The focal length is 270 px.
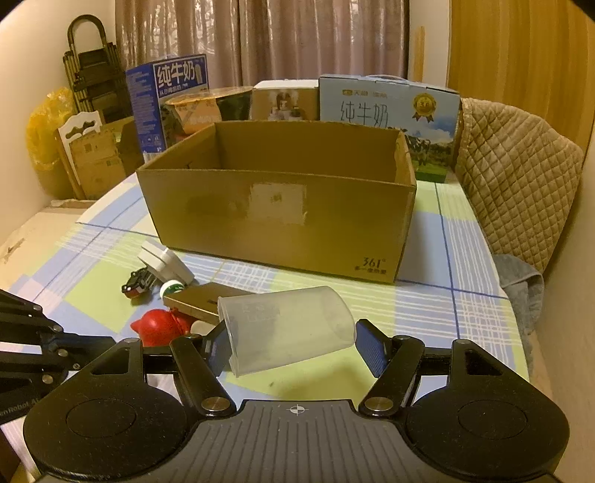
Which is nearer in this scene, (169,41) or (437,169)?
(437,169)

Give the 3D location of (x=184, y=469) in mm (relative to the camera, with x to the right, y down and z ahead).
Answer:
(-20, 38, 36)

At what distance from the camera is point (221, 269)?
352 millimetres

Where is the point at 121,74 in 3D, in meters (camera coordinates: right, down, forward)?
(-1.292, -1.354, 1.408)

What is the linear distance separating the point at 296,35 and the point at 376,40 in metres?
0.419

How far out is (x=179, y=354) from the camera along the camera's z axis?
8.2 cm

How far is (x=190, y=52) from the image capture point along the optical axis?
1.257 metres

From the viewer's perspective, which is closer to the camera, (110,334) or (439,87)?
(110,334)

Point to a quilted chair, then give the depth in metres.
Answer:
(513, 178), 0.517 metres

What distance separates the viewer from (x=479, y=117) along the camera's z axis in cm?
46.9

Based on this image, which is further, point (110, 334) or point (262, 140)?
point (262, 140)

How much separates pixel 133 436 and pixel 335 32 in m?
1.561

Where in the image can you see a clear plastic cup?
(286, 328)

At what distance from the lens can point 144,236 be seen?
0.415 metres

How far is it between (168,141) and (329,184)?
1.690 ft

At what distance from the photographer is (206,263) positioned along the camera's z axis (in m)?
0.362

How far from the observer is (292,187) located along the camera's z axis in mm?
267

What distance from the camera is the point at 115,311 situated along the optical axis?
0.958 ft

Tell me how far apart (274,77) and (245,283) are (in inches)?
53.74
